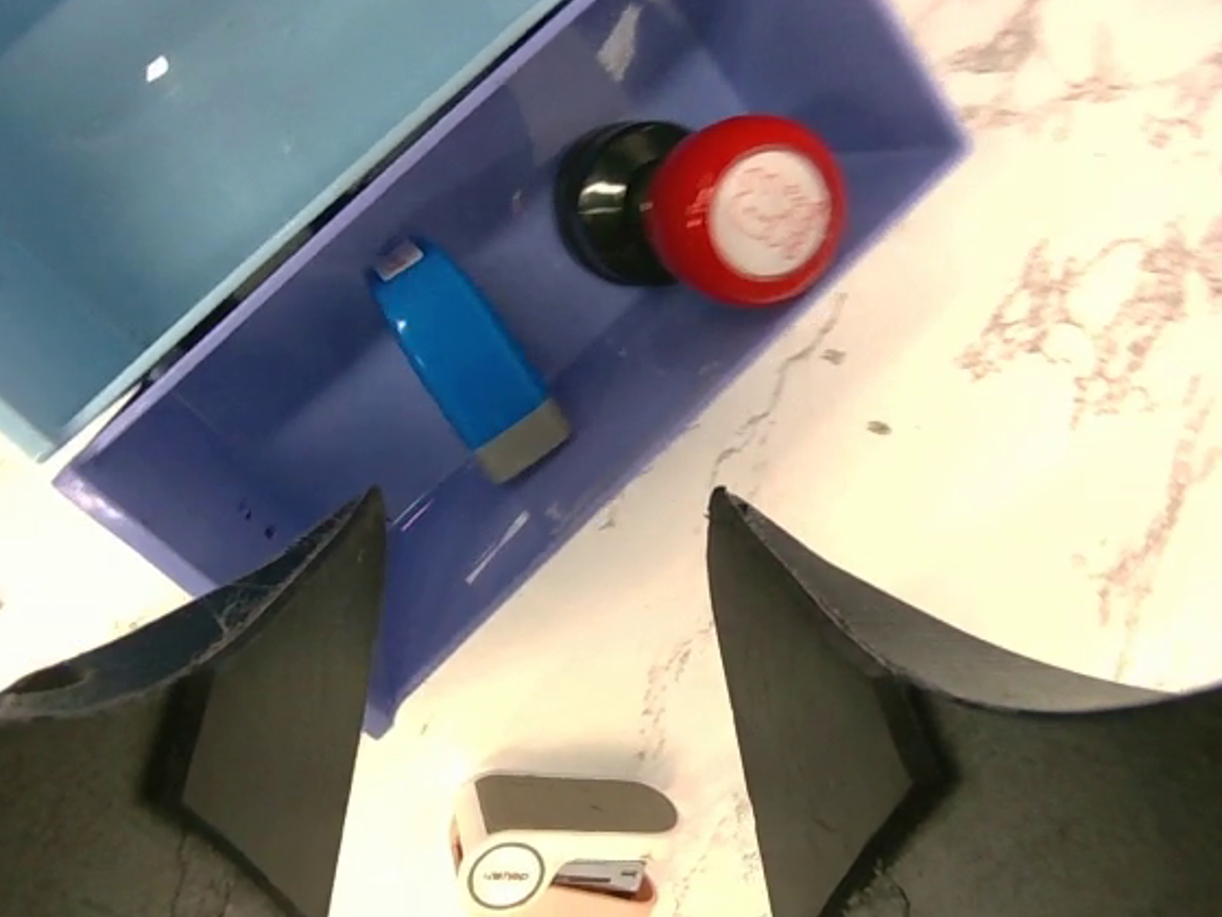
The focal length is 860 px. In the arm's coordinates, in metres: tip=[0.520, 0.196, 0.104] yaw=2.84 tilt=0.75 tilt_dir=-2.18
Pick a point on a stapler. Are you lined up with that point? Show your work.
Stapler: pixel (548, 848)
Going straight down, the gripper lands at: (499, 467)
Offset right in the picture ≈ 0.017 m
Offset up in the picture ≈ -0.112 m
Picture right, in the arm's axes = (cos(yaw), sin(yaw)) = (cos(2.84), sin(2.84)) = (-0.955, 0.297)
Picture up, in the arm's axes = (-sin(yaw), cos(yaw)) = (-0.297, -0.955)
Move = offset right × picture right + offset up × picture up = 0.017 × (-0.955, 0.297) + (-0.112) × (-0.297, -0.955) = (0.017, 0.112) m
Target = tip + move = (0.520, 0.196) + (0.017, 0.112) = (0.537, 0.308) m
Distance to move = √(0.017² + 0.112²) = 0.113 m
Lined up (within 0.02 m)? 0.113 ≥ 0.02, so no
